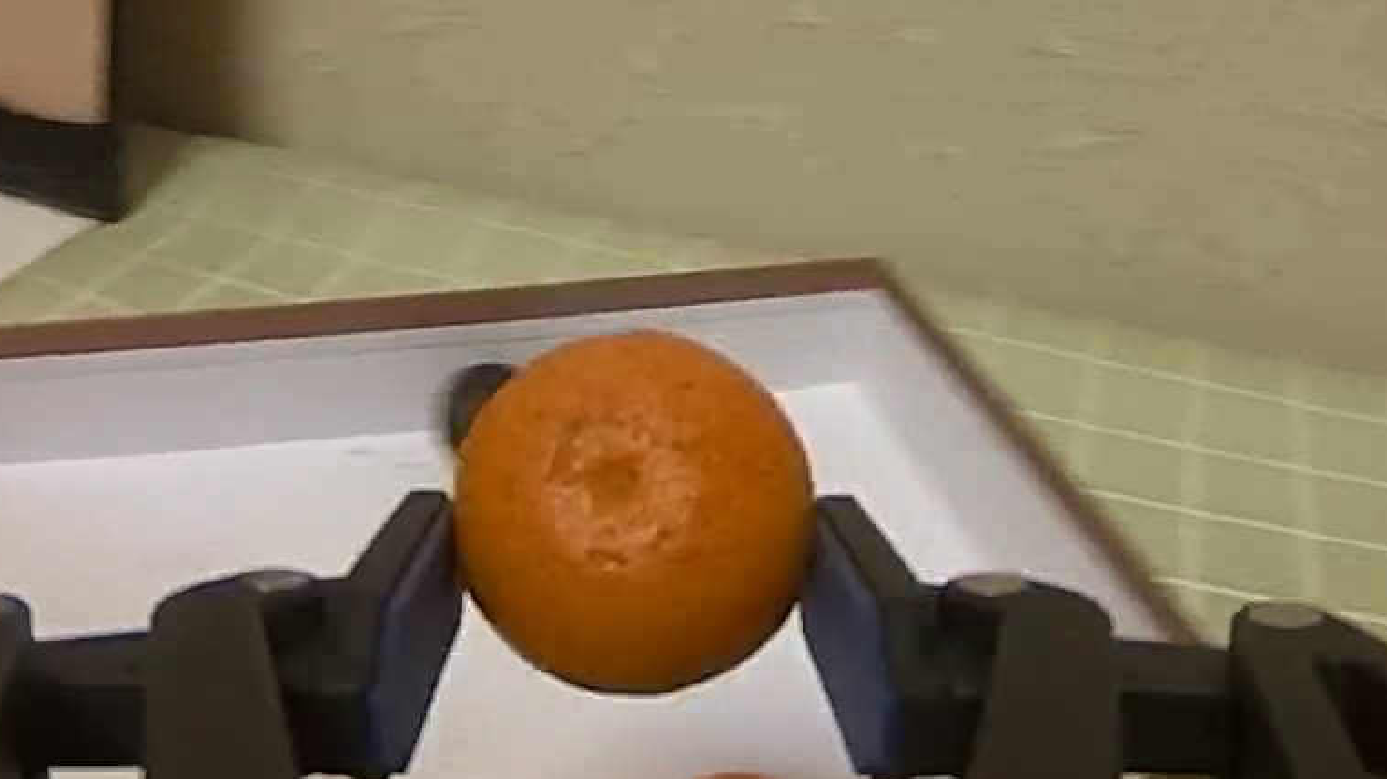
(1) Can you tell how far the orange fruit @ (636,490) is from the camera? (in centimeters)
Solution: 13.6 cm.
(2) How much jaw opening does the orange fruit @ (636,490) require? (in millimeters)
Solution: 38 mm.
